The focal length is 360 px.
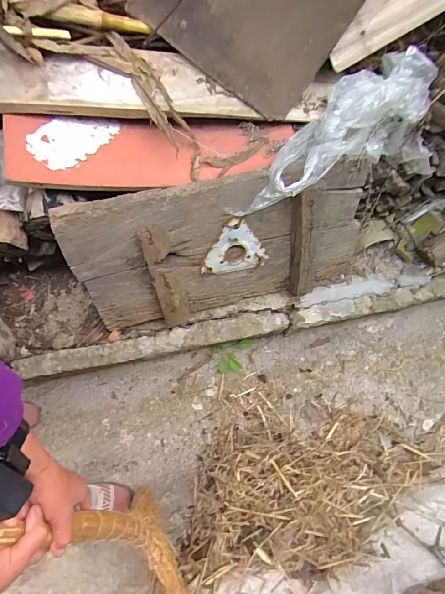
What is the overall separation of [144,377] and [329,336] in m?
0.574

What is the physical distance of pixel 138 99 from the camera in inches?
27.97

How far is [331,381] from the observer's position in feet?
3.421

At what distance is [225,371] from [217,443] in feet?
0.654

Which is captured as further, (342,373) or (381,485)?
(342,373)

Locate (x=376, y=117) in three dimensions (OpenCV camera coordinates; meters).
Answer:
(0.322, -0.374, 0.753)

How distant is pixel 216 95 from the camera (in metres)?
0.763

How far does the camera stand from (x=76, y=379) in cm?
102.9

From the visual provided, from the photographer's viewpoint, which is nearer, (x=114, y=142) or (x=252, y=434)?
(x=114, y=142)

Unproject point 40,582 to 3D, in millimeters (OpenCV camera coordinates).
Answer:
(-435, 683, 845)

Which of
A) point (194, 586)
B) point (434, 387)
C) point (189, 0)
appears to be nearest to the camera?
point (189, 0)

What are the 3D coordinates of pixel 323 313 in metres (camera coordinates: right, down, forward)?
(0.277, 0.045, 0.975)

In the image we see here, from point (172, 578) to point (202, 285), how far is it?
617 millimetres

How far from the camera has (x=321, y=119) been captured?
78.7 cm

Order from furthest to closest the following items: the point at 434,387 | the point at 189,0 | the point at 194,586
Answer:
1. the point at 434,387
2. the point at 194,586
3. the point at 189,0

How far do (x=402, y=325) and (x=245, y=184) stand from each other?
725mm

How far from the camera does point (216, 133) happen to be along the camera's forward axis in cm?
79.6

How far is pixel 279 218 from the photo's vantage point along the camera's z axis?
815 millimetres

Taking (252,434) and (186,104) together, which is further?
(252,434)

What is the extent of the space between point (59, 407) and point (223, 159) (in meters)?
0.803

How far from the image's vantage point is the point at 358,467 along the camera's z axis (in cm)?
90.5

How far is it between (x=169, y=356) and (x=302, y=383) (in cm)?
39.7

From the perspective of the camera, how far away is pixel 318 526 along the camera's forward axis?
83.3 centimetres
